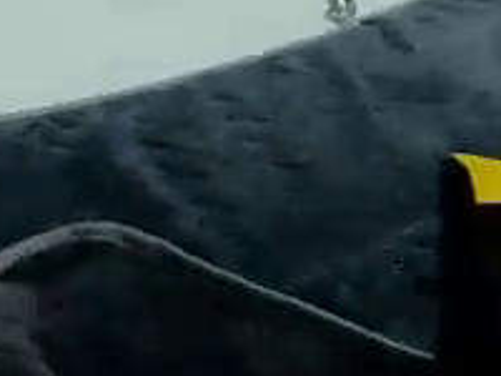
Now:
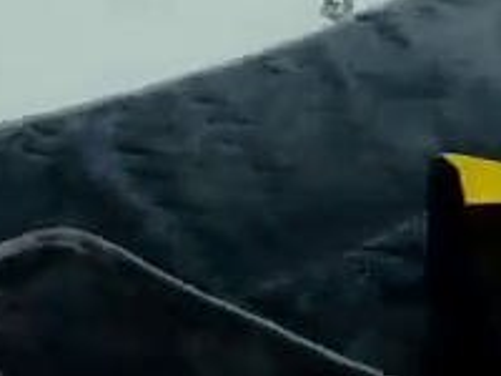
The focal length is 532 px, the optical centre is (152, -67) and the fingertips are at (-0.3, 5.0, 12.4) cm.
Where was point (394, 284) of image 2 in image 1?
[423, 276]
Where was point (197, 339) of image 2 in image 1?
[251, 328]
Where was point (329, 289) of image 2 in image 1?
[364, 280]
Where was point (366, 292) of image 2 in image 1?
[400, 282]
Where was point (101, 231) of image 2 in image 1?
[141, 225]
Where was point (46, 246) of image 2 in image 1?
[82, 241]
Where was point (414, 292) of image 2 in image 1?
[434, 287]
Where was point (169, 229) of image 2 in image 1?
[201, 223]
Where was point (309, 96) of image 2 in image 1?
[320, 98]
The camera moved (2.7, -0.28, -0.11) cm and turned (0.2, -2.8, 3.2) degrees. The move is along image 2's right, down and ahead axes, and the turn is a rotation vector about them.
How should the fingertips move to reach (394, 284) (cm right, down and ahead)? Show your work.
Same point in image 1: (423, 276)
Lens distortion: too large to triangulate
Estimated depth ~ 13.5 cm
Right of the camera ~ 8.1 cm
Down from the camera ~ 11.7 cm
From the fingertips = (right, down, depth) - fingertips = (8.1, 11.7, 13.5) - (-0.3, 5.0, 12.4) = (8.4, 6.7, 1.1) cm
If I closed now, would that point be between the fingertips? no
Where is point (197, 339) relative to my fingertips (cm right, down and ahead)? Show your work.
Same point in image 1: (251, 328)
Lens distortion: too large to triangulate
Estimated depth ~ 12.8 cm
Right of the camera ~ 1.4 cm
Down from the camera ~ 12.5 cm
From the fingertips = (right, down, depth) - fingertips = (1.4, 12.5, 12.8) - (-0.3, 5.0, 12.4) = (1.7, 7.5, 0.4) cm
If I closed now, would that point be between the fingertips? no
